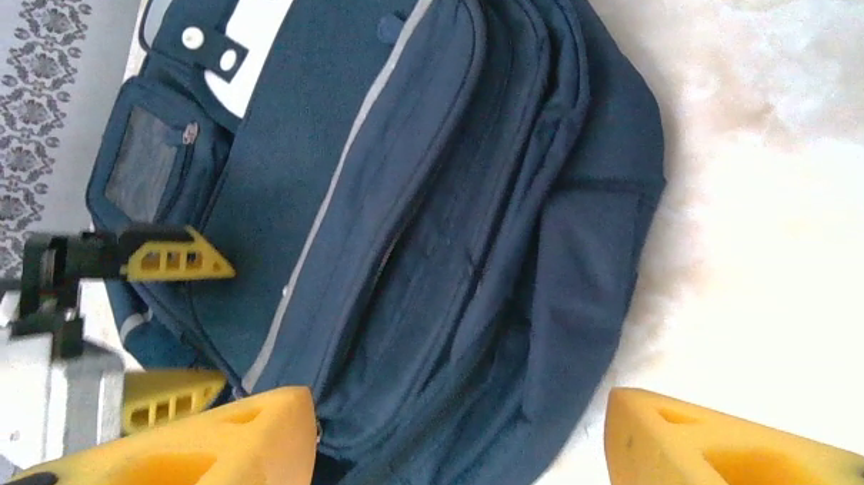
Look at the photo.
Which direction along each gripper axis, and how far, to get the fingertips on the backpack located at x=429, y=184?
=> left: 1.2 centimeters, down: 2.4 centimeters, forward: 15.1 centimeters
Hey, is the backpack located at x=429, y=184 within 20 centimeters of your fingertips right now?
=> yes
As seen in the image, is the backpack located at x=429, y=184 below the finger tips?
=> no
